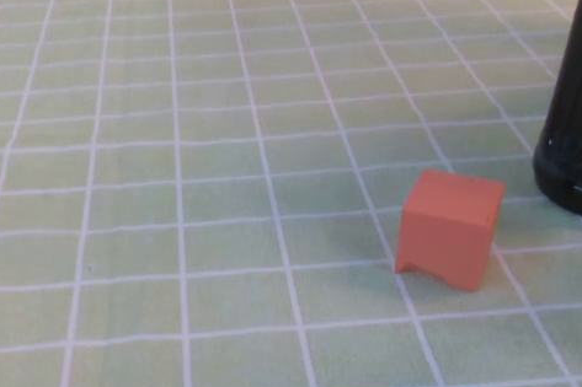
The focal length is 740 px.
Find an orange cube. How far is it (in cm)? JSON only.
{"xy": [448, 230], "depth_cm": 30.5}
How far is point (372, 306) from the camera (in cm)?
31.7
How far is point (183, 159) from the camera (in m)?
0.414
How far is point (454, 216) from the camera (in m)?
0.302
